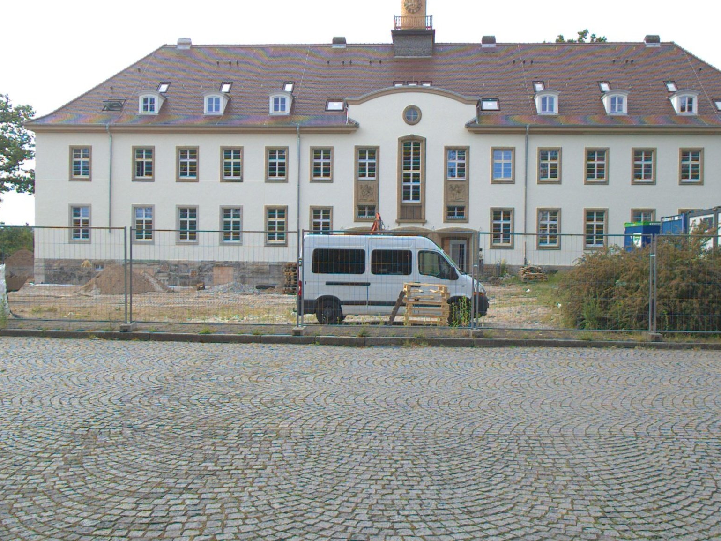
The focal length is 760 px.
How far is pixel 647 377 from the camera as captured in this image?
9895mm

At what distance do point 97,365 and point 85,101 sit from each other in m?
46.4

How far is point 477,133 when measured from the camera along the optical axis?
4858cm

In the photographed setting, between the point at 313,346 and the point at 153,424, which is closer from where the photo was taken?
the point at 153,424

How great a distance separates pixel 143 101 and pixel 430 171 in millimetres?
19868

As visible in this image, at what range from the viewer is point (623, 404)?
8087 mm

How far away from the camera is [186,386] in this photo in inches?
352

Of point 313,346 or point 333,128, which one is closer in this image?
point 313,346

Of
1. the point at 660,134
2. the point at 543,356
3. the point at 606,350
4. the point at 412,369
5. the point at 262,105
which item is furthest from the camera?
the point at 262,105

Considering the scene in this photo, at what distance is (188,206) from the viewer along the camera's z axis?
5002 cm

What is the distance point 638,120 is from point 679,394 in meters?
43.2

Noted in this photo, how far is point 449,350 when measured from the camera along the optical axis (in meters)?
13.7

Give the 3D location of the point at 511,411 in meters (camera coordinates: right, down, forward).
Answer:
(1.55, 1.38, 7.74)

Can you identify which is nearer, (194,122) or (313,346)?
(313,346)

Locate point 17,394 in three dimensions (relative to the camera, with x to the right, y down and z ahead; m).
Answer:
(-3.87, 1.33, 8.60)

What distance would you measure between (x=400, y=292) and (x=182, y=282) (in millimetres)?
32202

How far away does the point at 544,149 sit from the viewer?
4834 centimetres

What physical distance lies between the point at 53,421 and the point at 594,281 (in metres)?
13.2

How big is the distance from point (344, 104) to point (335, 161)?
4.25m

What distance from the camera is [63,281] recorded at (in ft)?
166

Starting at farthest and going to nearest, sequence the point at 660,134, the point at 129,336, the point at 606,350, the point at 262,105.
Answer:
1. the point at 262,105
2. the point at 660,134
3. the point at 129,336
4. the point at 606,350

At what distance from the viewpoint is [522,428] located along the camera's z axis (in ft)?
22.9

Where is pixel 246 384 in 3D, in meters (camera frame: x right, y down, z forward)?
(-1.39, 1.32, 9.25)
